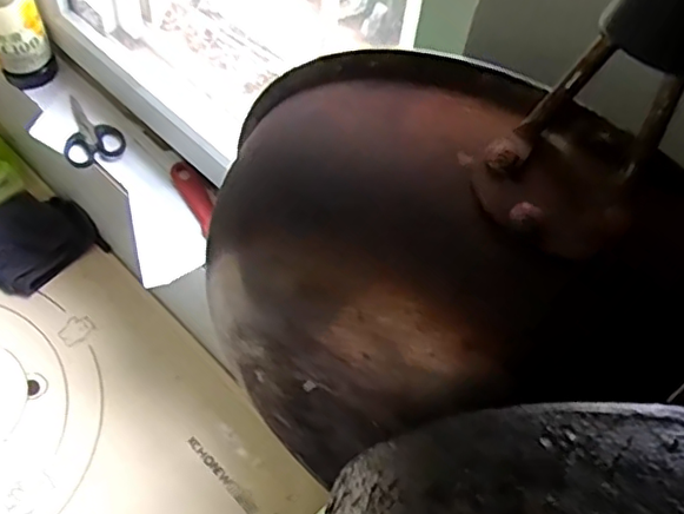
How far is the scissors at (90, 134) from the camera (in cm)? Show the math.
Edge pixels: (73, 96), (73, 166)
Real size across the view ~ 7.9 cm
Size in pixels = 166 - 96 = 70 px
Focal length ~ 690 px
Depth = focal length * real size / size in pixels = 690 * 7.9 / 70 = 77.9 cm
